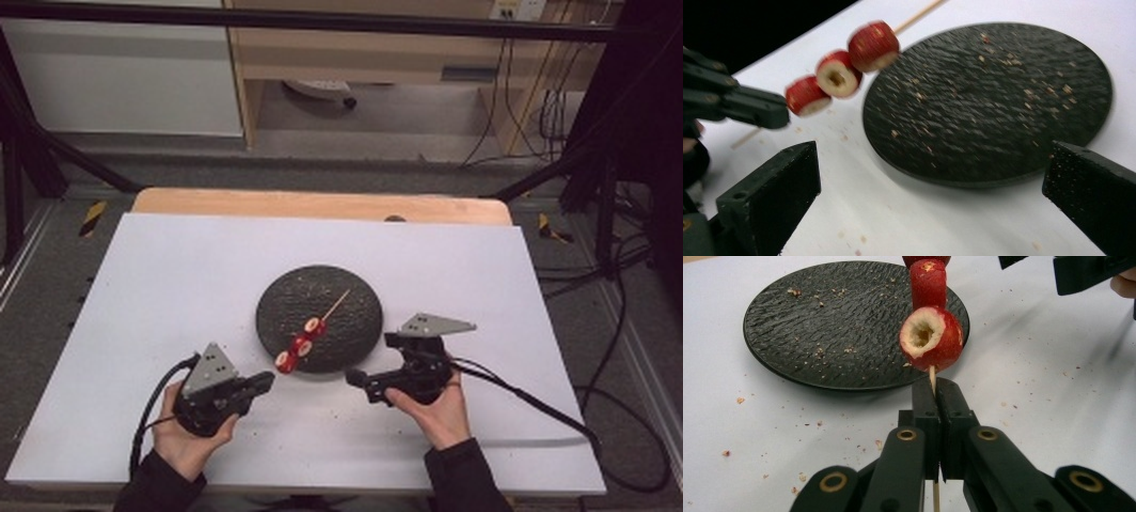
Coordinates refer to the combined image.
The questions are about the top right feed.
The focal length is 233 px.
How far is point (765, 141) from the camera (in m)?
0.281
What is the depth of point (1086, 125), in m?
0.155
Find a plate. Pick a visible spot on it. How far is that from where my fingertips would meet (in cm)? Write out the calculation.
Where the fingertips would meet: at (927, 141), depth ≈ 11.2 cm
Plate: at (1003, 89), depth ≈ 21.2 cm
Ahead = object depth − fingertip depth = 21.2 − 11.2 = 10.0 cm
Right of the fingertips ≈ 7.7 cm
Down from the fingertips ≈ -4.1 cm
Total distance = √(ahead² + right² + down²) = √(10.0² + 7.7² + (-4.1)²) = 13.3 cm
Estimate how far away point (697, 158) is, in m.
0.151
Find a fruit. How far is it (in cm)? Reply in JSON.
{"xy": [838, 74], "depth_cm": 14.7}
